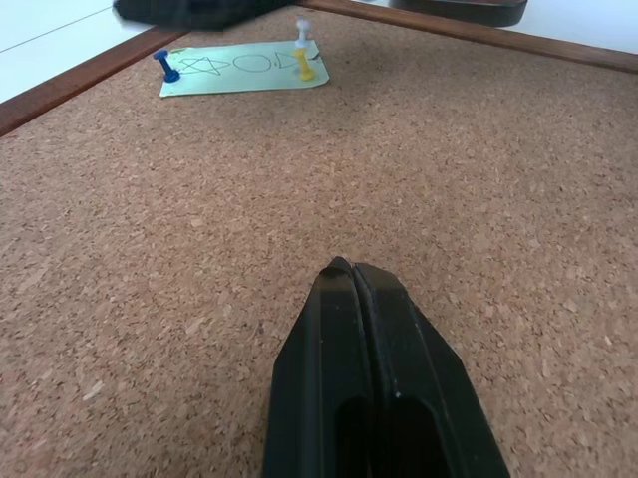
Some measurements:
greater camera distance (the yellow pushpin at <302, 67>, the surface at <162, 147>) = yellow pushpin at <302, 67>
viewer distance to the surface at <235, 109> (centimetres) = 16.6
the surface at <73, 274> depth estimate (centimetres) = 11.0
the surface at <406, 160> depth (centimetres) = 14.4
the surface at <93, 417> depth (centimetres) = 8.6
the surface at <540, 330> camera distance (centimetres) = 10.1
